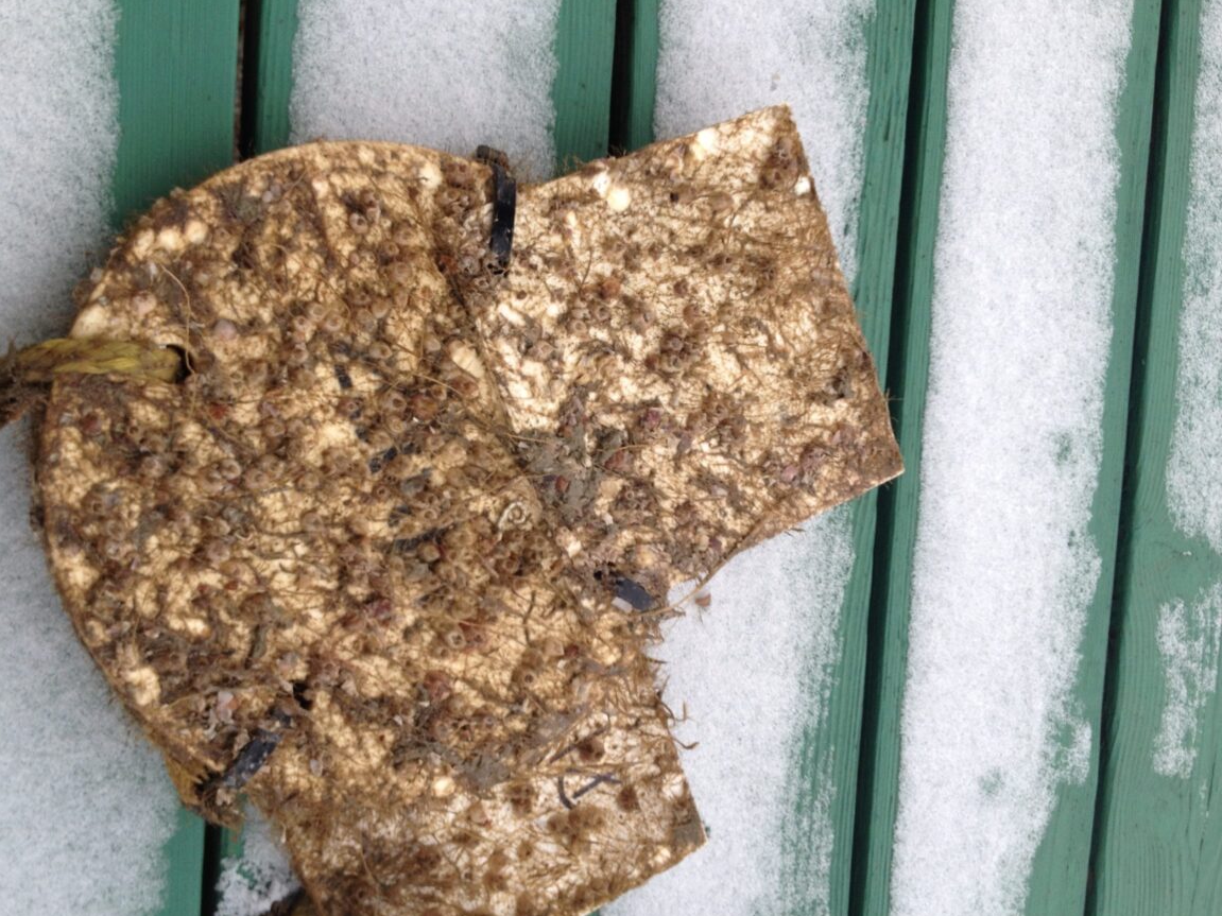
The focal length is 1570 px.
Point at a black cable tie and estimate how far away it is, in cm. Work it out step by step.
Location: (500, 205)
Edge pixels: (497, 149), (504, 270)
Apparent size = √((504 − 497)² + (270 − 149)²) = 121 px
True size ≈ 3.9 cm
Depth = focal length × true size ÷ apparent size = 1570 × 3.9 ÷ 121 = 50.6 cm
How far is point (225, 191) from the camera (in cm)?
48.1
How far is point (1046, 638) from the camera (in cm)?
61.3
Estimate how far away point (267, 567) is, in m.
0.490
